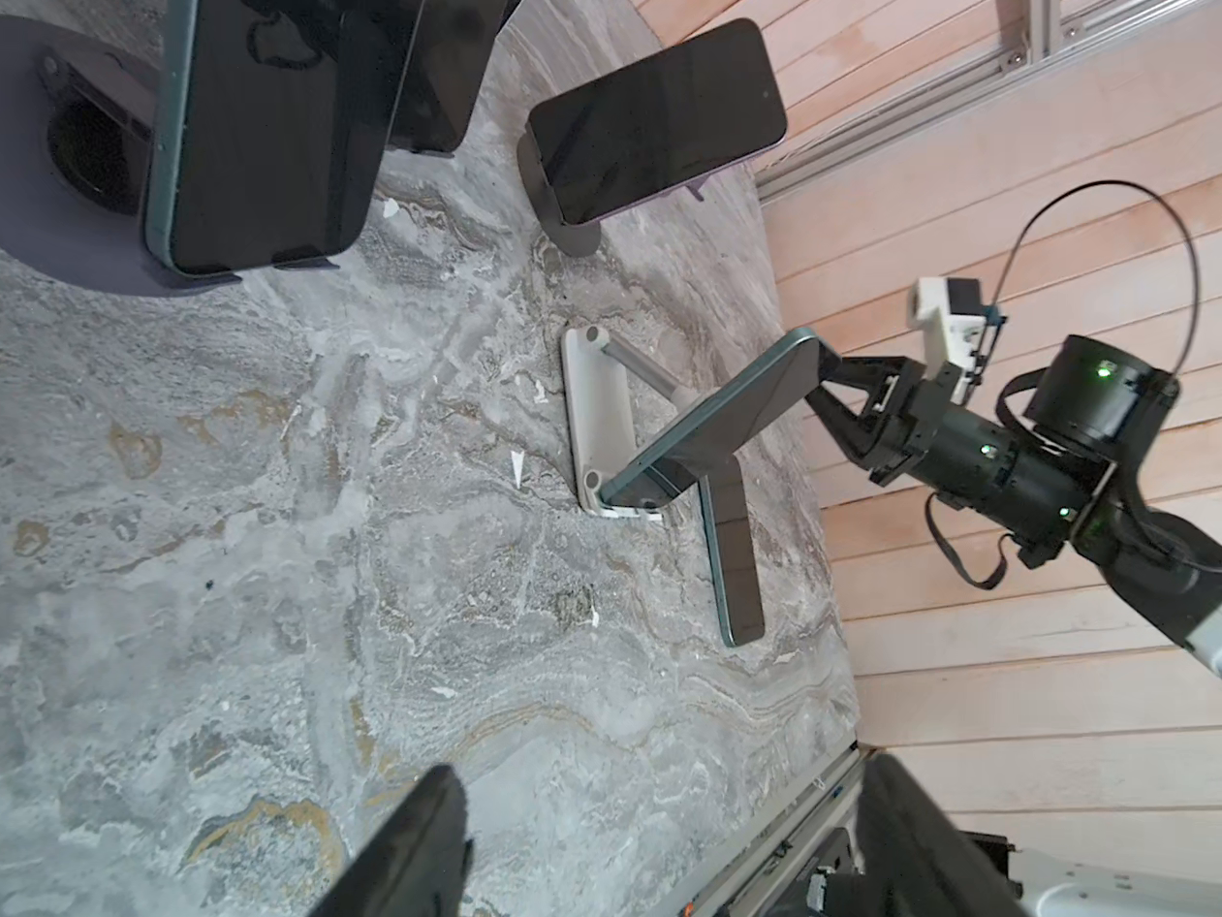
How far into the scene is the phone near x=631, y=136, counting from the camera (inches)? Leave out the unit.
15
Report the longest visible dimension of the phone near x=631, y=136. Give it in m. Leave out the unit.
0.15
